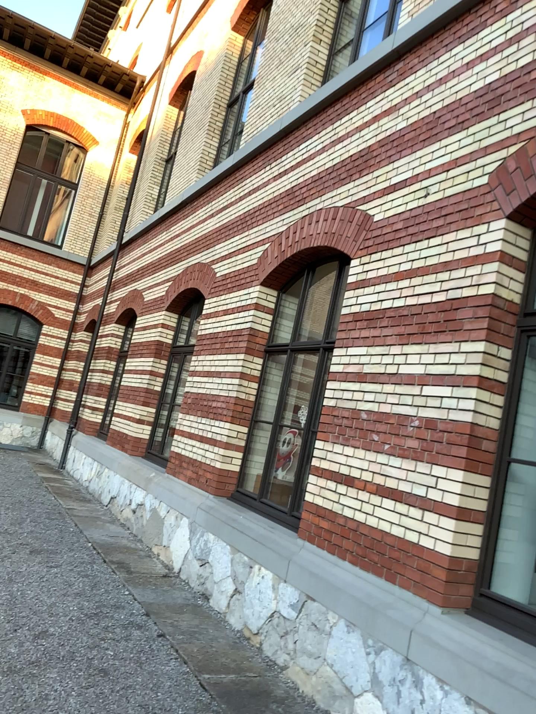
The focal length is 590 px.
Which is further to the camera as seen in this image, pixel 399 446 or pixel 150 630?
pixel 150 630

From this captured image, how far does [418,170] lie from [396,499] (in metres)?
2.44

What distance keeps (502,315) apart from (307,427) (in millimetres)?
1977

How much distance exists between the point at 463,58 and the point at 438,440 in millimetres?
2797

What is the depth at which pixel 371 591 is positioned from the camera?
12.3ft

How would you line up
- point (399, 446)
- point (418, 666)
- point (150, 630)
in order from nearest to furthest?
point (418, 666) < point (399, 446) < point (150, 630)

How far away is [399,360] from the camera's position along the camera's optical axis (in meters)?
4.18

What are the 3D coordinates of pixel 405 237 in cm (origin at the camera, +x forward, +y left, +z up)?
(445, -104, 84)

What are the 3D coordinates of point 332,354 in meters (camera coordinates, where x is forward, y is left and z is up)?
(4.89, -0.54, -0.04)

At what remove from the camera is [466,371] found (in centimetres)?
367

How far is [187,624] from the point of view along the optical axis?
4.69 metres

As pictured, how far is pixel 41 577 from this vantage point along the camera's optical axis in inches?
197

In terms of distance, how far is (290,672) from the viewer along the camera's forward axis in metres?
4.11

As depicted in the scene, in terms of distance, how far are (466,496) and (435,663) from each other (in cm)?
90

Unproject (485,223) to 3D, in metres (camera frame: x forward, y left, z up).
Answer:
(3.74, -1.38, 0.80)

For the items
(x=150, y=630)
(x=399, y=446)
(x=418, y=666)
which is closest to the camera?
(x=418, y=666)

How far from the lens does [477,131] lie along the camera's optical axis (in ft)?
13.1

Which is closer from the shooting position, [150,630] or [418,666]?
[418,666]

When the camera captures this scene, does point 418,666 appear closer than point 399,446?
Yes

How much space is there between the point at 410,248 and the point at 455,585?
232cm

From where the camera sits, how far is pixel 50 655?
12.4ft

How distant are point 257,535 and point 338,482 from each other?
103cm

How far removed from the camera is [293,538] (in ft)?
15.4
